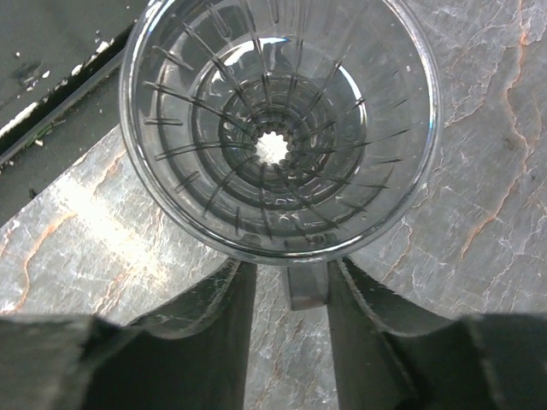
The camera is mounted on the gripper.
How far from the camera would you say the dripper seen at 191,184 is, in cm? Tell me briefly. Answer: In camera coordinates, the dripper seen at 191,184 has a depth of 13.7cm.
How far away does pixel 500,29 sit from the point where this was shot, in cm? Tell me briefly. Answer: The distance between the lens and pixel 500,29 is 21.4cm.
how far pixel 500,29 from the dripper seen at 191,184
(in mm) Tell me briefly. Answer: Taking depth into account, pixel 500,29 and the dripper seen at 191,184 are 209mm apart.
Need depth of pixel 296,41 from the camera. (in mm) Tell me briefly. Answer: Seen from the camera, pixel 296,41 lies at a depth of 147mm.
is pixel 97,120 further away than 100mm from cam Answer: Yes
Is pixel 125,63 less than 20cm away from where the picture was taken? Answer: Yes
